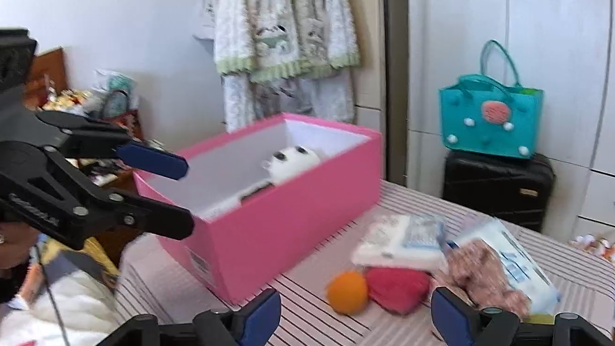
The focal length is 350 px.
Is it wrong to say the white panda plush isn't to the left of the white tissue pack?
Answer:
Yes
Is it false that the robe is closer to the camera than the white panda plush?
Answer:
Yes
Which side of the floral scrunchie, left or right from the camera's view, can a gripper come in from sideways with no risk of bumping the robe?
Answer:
Right
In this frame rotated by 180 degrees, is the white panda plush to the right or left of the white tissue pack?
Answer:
Right
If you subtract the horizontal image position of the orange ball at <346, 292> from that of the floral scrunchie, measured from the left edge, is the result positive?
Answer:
Yes
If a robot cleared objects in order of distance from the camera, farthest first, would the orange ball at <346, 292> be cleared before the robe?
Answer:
No
